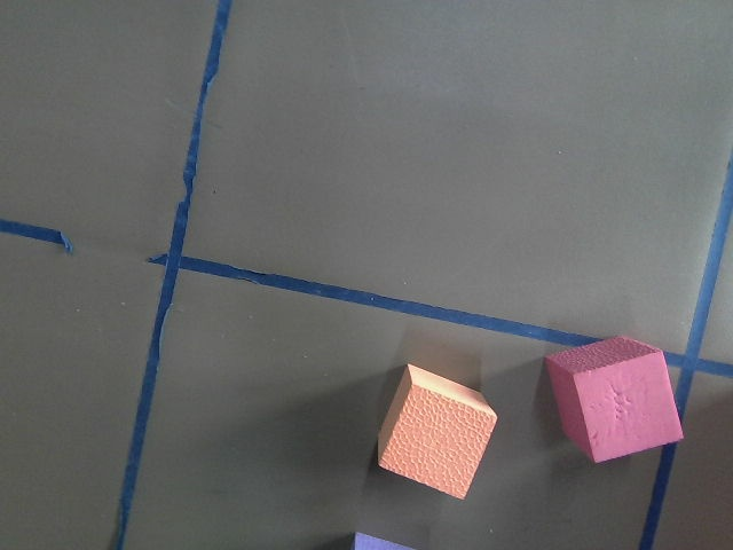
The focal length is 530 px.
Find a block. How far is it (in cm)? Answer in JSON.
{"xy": [612, 389], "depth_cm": 34.3}
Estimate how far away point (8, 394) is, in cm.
41.0
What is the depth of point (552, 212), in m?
0.40
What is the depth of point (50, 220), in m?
0.40
